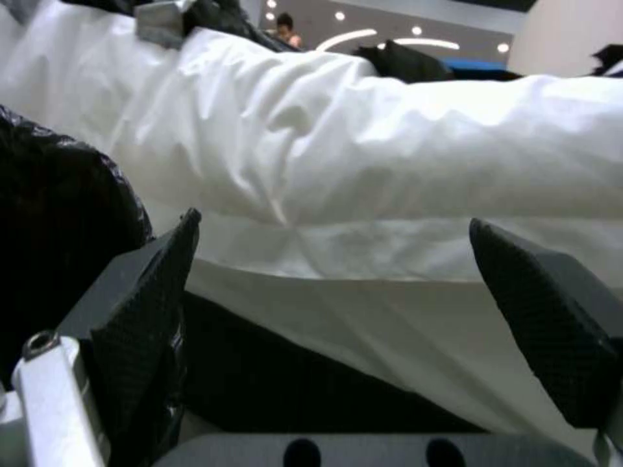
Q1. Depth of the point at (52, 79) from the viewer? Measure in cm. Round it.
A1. 37cm.

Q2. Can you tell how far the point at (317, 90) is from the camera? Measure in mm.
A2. 315mm.

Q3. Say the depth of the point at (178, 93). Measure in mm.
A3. 329mm.

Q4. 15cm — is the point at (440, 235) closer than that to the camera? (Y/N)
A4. N.

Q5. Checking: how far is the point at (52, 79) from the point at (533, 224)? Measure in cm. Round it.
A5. 51cm.

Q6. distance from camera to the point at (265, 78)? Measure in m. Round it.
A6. 0.33m.

